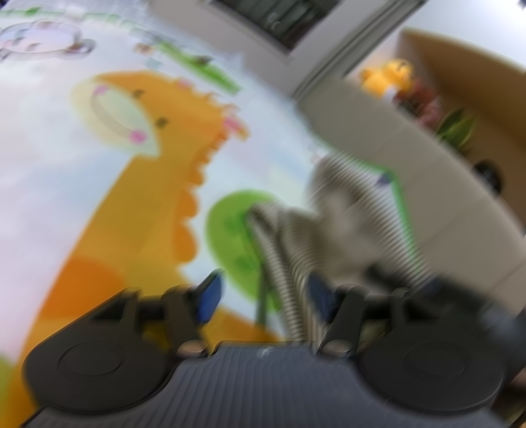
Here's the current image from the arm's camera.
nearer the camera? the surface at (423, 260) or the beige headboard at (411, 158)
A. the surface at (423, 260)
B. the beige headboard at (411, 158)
A. the surface at (423, 260)
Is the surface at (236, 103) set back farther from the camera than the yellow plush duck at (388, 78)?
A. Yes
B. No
B. No
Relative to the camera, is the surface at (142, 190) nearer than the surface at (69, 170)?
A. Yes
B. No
B. No
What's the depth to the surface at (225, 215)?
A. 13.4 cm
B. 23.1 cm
B. 23.1 cm
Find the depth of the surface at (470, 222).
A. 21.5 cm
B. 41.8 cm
B. 41.8 cm
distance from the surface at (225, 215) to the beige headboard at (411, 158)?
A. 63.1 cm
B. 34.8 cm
A. 63.1 cm
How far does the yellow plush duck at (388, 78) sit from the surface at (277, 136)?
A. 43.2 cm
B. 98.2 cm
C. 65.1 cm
B. 98.2 cm
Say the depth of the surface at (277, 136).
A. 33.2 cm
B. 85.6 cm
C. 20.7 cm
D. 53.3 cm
D. 53.3 cm
